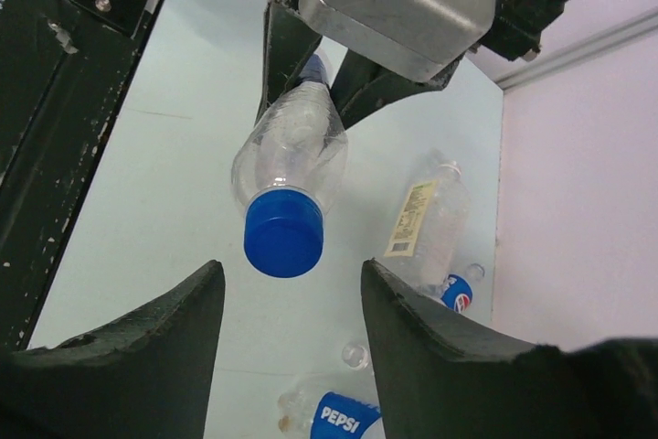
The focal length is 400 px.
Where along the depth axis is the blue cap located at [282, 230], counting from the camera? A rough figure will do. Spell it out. fourteen centimetres
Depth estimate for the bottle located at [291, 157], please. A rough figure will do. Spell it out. sixteen centimetres
